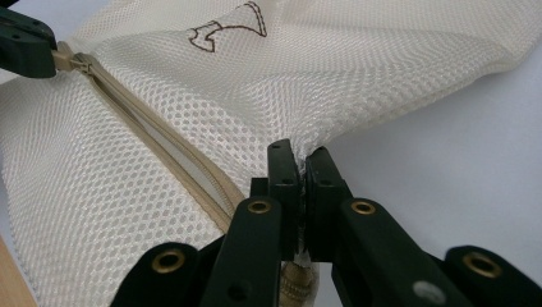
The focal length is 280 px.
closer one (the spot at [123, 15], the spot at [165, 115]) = the spot at [165, 115]
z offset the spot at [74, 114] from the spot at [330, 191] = 9.4 centimeters
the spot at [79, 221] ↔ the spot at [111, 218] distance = 1.8 centimeters
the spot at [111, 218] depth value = 11.7 centimeters
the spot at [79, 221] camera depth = 12.2 centimeters
